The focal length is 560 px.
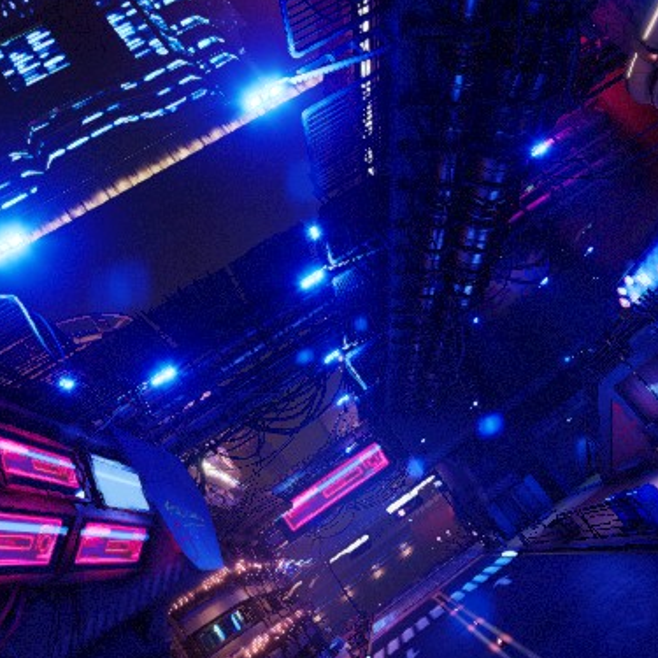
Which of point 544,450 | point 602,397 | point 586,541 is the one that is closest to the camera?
point 586,541

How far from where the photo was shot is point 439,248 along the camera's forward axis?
19.2 metres

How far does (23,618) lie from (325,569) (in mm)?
63409

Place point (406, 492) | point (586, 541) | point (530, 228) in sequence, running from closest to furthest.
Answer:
1. point (586, 541)
2. point (530, 228)
3. point (406, 492)

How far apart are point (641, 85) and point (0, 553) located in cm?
2562

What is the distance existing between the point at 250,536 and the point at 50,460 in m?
37.3

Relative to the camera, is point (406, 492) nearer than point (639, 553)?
No

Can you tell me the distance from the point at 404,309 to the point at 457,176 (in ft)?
30.1

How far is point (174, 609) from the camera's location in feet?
106

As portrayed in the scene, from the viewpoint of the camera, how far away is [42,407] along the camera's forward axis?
16448 millimetres

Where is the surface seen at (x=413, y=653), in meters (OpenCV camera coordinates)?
(3.94, 15.06, 24.31)

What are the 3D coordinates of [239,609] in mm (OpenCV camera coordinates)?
(-5498, 17717, 34326)

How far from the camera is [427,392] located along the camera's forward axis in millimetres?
34275

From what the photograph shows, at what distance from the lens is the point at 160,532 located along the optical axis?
745 inches

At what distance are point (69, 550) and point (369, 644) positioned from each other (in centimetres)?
3033

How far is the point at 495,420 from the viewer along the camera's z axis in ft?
134

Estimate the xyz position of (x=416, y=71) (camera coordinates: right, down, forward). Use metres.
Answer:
(2.05, -5.70, 13.10)

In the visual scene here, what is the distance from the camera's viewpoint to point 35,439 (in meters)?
13.7

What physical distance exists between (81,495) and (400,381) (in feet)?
69.9

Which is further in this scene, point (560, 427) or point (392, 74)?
point (560, 427)

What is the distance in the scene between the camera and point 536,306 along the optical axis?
4195 centimetres

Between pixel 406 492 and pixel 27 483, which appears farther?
pixel 406 492

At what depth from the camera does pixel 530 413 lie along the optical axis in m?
41.3
